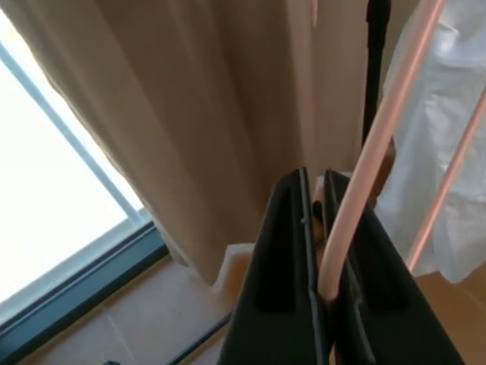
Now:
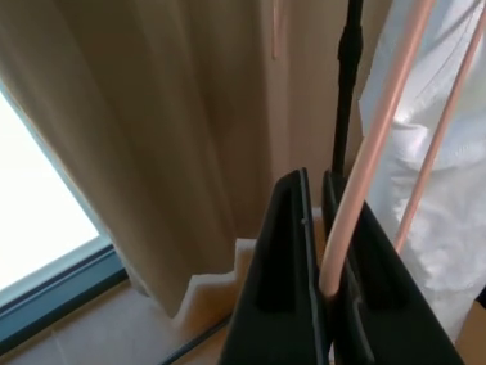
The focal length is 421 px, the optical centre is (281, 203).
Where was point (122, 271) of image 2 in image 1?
[164, 246]
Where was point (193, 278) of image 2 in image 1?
[229, 247]
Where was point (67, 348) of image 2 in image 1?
[119, 322]
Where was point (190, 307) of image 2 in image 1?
[230, 277]
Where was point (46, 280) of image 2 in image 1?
[93, 260]
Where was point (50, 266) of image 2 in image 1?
[95, 247]
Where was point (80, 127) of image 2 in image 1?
[119, 110]
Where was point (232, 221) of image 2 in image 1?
[264, 192]
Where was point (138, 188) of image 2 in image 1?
[175, 165]
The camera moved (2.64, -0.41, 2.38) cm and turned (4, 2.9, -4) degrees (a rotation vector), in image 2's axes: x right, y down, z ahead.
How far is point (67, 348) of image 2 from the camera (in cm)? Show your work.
Match in image 1: (119, 322)
Lens distortion: small
With the camera's turn undone = (119, 322) rotated by (-4, -2.9, 4) degrees = (81, 344)
Parallax in x = 81 - 67 = 14 px
Pixels from centre = 81 - 281 = -200 px
Depth = (focal length · move right - pixels from centre · move ahead) / parallax = (421 · 2.64 - (-200) · 2.38) / 14 = (1111.44 - (-476)) / 14 = 1587.44 / 14 = 113.4 cm
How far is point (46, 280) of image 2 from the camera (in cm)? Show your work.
Match in image 1: (93, 260)
Lens distortion: small
With the camera's turn undone = (93, 260) rotated by (-4, -2.9, 4) degrees = (60, 277)
Parallax in x = 60 - 46 = 14 px
Pixels from centre = 60 - 281 = -221 px
Depth = (focal length · move right - pixels from centre · move ahead) / parallax = (421 · 2.64 - (-221) · 2.38) / 14 = (1111.44 - (-525.98)) / 14 = 1637.42 / 14 = 117.0 cm
